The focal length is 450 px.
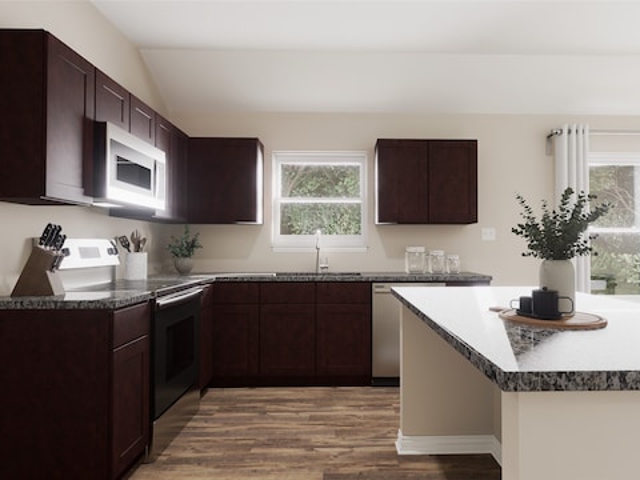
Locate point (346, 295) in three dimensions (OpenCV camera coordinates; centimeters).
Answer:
(22, 46, 374)

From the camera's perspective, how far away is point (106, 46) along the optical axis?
336 cm

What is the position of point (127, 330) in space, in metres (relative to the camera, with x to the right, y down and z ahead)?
(-0.93, 0.44, 2.24)

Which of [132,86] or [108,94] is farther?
[132,86]

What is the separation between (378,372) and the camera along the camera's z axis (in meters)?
3.70

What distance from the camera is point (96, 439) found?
209 cm

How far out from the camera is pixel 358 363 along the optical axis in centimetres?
372

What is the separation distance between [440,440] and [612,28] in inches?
132

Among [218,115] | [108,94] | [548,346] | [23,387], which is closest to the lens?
[548,346]

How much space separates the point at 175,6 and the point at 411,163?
7.34ft

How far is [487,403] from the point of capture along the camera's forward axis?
242cm

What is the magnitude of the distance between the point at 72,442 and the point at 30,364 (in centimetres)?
39

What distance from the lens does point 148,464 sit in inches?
96.5

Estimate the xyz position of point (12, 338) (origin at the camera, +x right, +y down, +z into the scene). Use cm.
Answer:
(-135, 43, 208)

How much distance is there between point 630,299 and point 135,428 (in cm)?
452

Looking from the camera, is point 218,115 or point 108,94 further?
point 218,115

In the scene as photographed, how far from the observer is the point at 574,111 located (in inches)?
168

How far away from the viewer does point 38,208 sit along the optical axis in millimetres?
2522

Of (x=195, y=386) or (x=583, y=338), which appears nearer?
(x=583, y=338)

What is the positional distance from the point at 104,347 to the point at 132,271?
133 centimetres

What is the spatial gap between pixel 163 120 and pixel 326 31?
4.75 ft

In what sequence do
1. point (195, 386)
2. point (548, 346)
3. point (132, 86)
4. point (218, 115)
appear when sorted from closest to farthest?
point (548, 346)
point (195, 386)
point (132, 86)
point (218, 115)

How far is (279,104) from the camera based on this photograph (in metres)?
4.34
